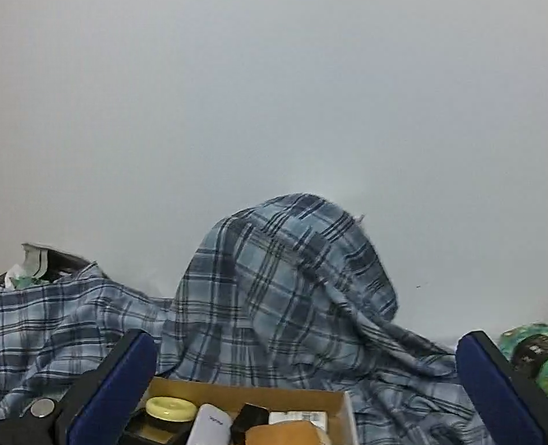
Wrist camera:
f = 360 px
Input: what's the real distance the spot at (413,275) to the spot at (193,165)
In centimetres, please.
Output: 36.8cm
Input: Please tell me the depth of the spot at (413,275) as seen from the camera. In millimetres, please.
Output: 485mm
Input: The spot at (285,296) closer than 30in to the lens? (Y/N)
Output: Y
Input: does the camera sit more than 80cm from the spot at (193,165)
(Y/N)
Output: N
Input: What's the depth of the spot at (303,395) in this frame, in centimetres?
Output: 34.6cm
